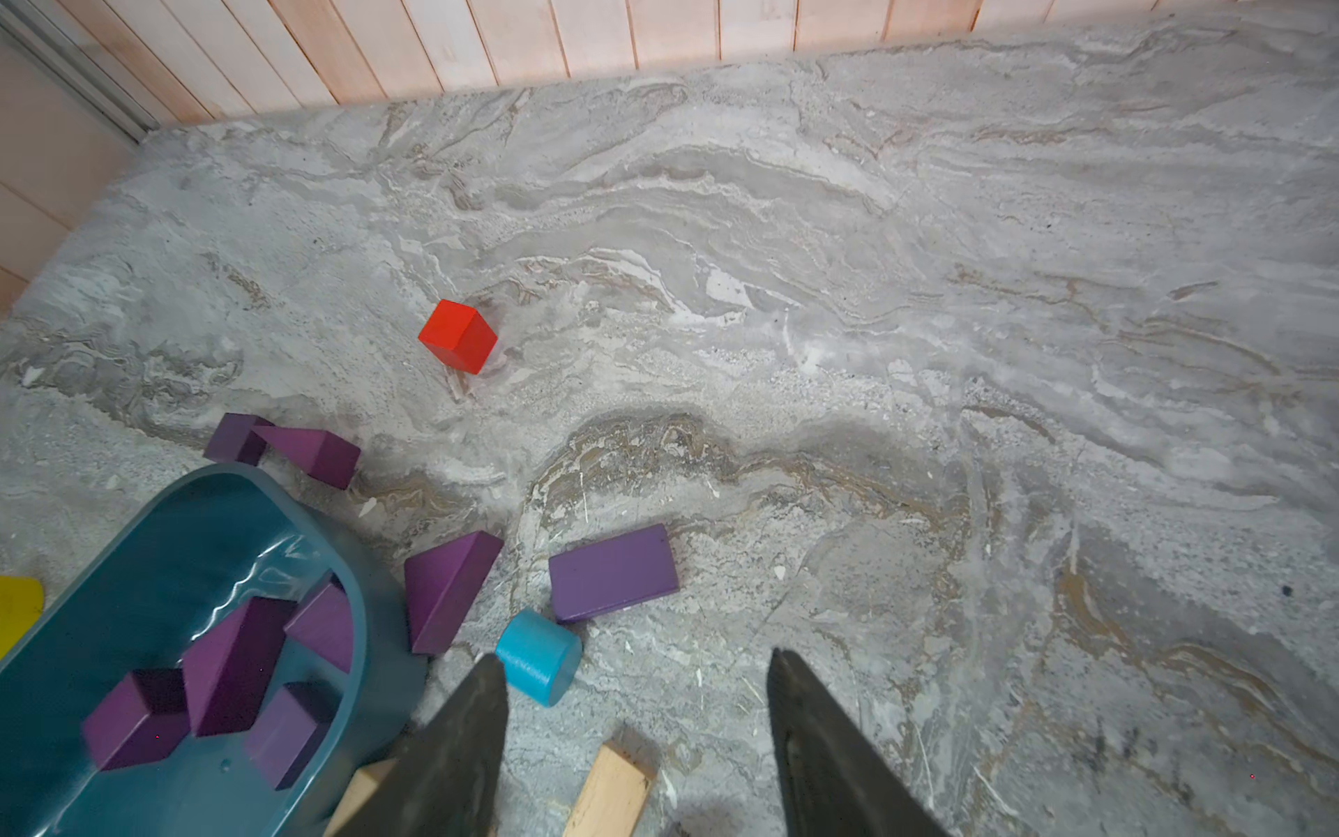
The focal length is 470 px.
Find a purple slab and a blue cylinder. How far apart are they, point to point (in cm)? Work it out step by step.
Purple slab: pixel (616, 573), depth ≈ 22.6 cm
Blue cylinder: pixel (537, 646), depth ≈ 20.6 cm
Offset across the image ≈ 4.1 cm
Depth offset = 22.6 - 20.6 = 2.0 cm
Straight-line distance = √(offset across the image² + depth offset²) = √(4.1² + 2.0²) = 4.6 cm
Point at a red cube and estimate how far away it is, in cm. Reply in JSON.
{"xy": [457, 335], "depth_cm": 28.8}
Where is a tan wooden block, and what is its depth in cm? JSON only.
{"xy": [611, 800], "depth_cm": 18.9}
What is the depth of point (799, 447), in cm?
24.8
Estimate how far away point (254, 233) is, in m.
0.434
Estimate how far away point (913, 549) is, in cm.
21.7
